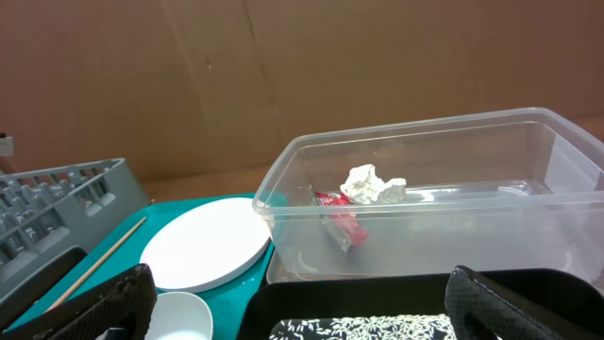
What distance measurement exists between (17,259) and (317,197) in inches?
16.11

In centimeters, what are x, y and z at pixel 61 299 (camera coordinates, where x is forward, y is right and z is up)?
(39.8, -31.2, -17.2)

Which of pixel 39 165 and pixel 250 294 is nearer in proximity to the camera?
pixel 250 294

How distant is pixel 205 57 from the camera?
22.65 inches

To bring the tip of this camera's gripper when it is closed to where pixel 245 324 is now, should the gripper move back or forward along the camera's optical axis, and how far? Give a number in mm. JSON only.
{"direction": "forward", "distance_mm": 173}

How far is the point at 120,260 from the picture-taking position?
17.84 inches

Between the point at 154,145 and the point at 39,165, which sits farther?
the point at 39,165

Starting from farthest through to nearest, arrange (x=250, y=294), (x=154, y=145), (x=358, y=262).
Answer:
(x=154, y=145) → (x=250, y=294) → (x=358, y=262)

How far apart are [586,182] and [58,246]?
0.647 meters

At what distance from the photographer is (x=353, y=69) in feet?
1.808

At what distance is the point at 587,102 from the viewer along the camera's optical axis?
523 millimetres

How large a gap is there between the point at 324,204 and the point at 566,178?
264mm

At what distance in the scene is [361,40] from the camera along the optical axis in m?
0.526

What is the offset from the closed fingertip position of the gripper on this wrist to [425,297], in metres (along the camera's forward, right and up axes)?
(0.169, 0.110, -0.076)

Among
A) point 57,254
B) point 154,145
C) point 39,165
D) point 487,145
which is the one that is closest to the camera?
point 487,145

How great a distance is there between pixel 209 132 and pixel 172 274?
338 mm

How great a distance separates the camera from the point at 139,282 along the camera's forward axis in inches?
3.41

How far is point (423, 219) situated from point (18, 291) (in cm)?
50.4

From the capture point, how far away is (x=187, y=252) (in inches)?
16.78

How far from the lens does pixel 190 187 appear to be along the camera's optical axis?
64.9 centimetres

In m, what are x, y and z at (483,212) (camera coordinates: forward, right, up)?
(0.240, 0.146, -0.034)

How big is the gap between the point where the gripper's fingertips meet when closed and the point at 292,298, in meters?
0.214

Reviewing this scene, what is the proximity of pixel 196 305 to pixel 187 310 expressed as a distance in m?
0.016

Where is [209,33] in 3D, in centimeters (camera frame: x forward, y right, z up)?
(55.4, -16.4, 24.6)

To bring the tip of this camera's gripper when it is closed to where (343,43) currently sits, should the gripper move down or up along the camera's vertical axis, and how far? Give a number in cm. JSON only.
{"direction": "up", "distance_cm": 25.2}

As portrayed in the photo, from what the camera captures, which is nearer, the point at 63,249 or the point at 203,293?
the point at 203,293

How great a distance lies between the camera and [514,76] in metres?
0.519
